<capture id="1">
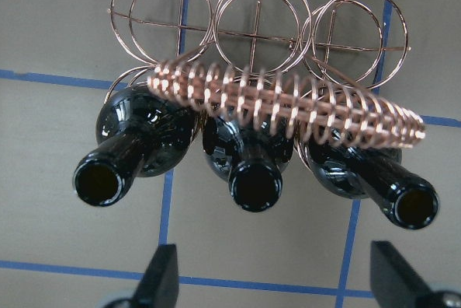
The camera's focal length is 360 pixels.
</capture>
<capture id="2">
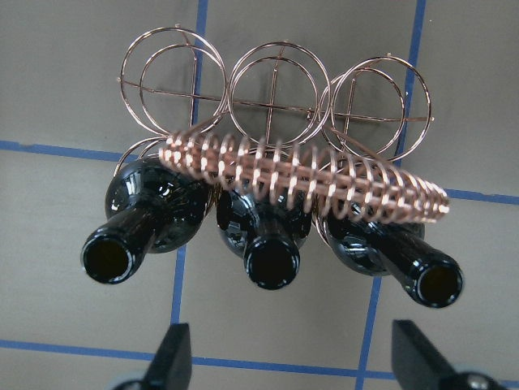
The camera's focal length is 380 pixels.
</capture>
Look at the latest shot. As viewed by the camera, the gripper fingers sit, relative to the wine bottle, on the right.
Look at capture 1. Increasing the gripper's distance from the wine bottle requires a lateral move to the right.
